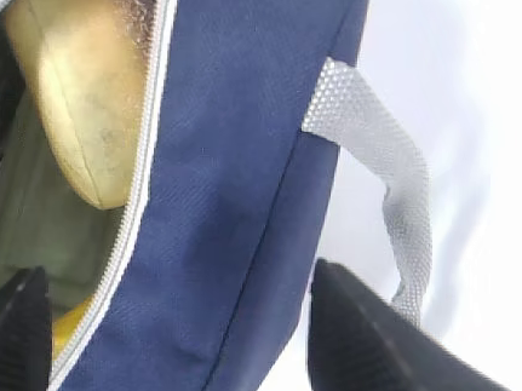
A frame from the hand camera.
In the camera picture, the vertical way to aim at the bread seen at (89, 96) is up.
The camera is separated from the bread seen at (89, 96) by twenty-one centimetres.
The arm's lateral step to align the jaws with the pale green lunch box seen at (41, 218) is six centimetres left.
Moving straight along its axis, the tool tip reaches the level of the pale green lunch box seen at (41, 218) after sixteen centimetres.
In the photo, the bread seen at (89, 96) is found to the left of the gripper.
